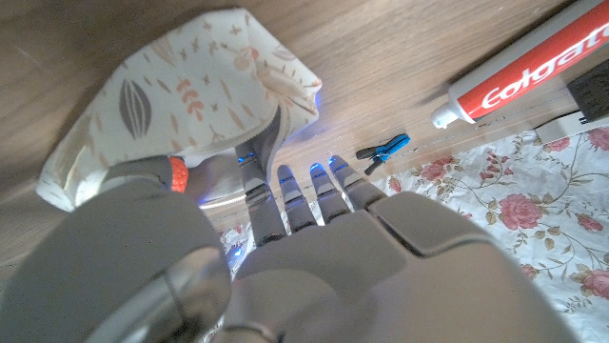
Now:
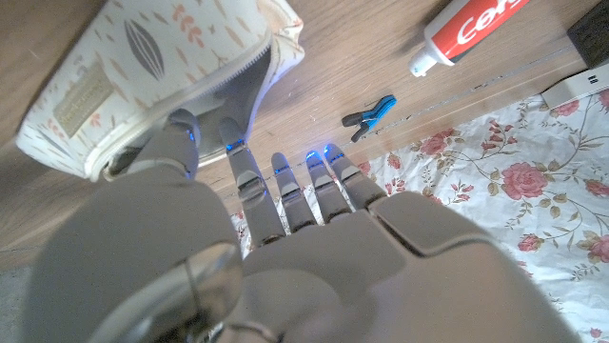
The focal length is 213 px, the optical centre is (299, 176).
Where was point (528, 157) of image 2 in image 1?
[524, 189]
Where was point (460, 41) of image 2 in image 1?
[484, 105]
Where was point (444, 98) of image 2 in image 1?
[451, 134]
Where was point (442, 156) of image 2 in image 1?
[442, 183]
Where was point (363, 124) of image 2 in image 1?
[376, 158]
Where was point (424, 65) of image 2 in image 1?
[446, 119]
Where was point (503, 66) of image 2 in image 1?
[508, 110]
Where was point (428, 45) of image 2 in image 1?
[452, 103]
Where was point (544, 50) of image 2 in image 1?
[545, 98]
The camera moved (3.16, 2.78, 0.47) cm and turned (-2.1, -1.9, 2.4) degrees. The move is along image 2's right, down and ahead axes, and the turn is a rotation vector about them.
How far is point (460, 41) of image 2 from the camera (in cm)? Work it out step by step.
Same point in image 1: (484, 105)
Lens distortion: small, but non-square pixels can throw off triangulation
Depth ≈ 15.8 cm
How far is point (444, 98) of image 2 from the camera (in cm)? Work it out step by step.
Same point in image 1: (451, 134)
Lens distortion: small, but non-square pixels can throw off triangulation
Depth ≈ 36.1 cm
